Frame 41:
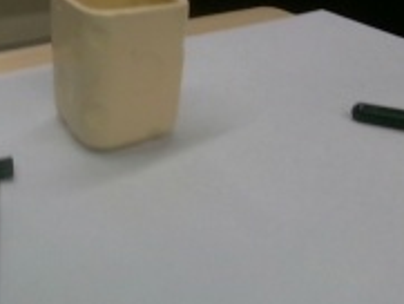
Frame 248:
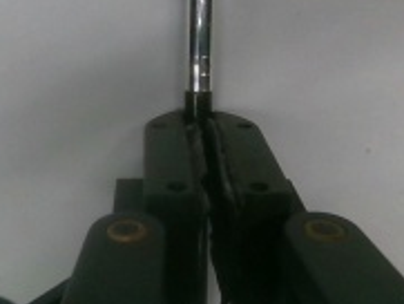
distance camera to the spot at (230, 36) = 4.1 in.
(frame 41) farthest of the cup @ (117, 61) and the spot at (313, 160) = The spot at (313, 160).
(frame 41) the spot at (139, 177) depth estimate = 13.3 in.
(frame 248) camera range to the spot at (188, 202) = 2.9 in.
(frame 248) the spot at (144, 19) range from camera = 3.9 in.
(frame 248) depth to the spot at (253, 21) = 4.1 in.
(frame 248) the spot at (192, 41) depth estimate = 4.0 in.
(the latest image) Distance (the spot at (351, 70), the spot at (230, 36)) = 1.1 in.
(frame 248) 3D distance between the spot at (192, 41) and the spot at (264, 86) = 0.7 in.
